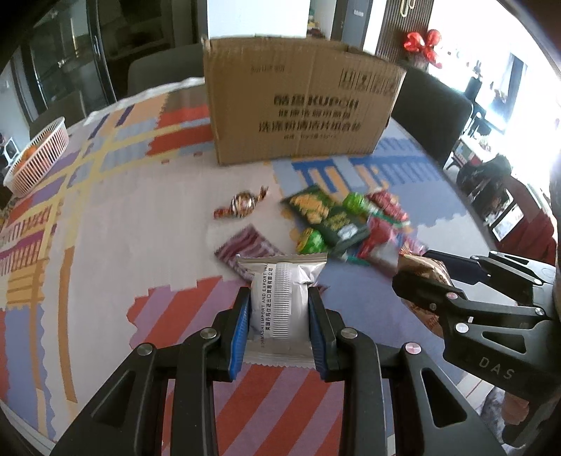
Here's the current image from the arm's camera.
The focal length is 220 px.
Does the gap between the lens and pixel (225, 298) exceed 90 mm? Yep.
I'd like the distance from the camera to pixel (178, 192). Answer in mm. Approximately 235 mm.
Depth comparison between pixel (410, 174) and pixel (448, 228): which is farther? Pixel (410, 174).
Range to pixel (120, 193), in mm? Approximately 231 mm.
